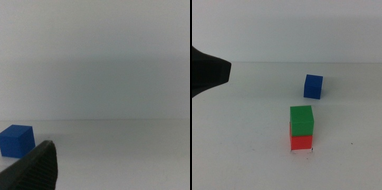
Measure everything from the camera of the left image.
Query: Would the gripper still be short of the blue cube at x=17, y=141 after advancing 0.13 m in the direction it points?
Result: Yes
Query: how much do we shift the wrist sideways to center the fingers on the blue cube at x=17, y=141
I need it in m.
Result: My estimate is 0.206 m to the left.
